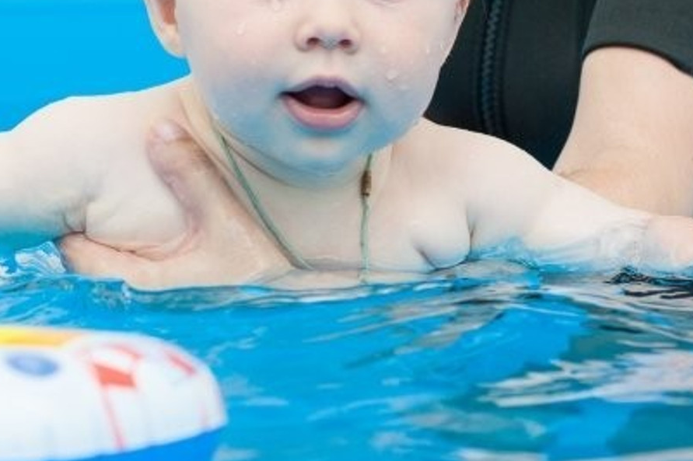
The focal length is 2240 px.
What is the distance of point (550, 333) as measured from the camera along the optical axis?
1452mm

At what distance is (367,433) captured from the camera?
1.20 metres

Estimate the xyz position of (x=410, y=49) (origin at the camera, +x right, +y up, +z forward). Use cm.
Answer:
(4, 12, 153)

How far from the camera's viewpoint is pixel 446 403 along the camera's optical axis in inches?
49.9

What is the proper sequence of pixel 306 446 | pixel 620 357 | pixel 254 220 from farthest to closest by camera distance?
pixel 254 220 > pixel 620 357 > pixel 306 446

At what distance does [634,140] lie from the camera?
177cm

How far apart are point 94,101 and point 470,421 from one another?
1.98 feet

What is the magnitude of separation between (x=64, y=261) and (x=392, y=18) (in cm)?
36

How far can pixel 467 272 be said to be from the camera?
5.56 ft

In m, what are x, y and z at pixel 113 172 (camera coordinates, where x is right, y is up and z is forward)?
(-0.18, 0.04, 1.70)

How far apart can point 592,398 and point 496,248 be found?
46cm

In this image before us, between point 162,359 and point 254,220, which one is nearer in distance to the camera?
point 162,359

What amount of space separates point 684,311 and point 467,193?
243mm

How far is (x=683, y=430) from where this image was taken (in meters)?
1.21

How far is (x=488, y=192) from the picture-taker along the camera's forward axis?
5.65 feet

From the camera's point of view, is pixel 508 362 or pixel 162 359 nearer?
pixel 162 359

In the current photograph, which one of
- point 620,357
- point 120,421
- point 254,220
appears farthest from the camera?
point 254,220

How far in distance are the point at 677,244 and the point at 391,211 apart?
0.22 meters

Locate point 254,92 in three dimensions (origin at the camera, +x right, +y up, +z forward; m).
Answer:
(-0.06, 0.09, 1.54)

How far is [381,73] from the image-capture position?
1.52 meters

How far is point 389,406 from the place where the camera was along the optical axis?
125 cm

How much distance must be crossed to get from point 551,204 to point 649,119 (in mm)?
134

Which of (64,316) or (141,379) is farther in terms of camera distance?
(64,316)
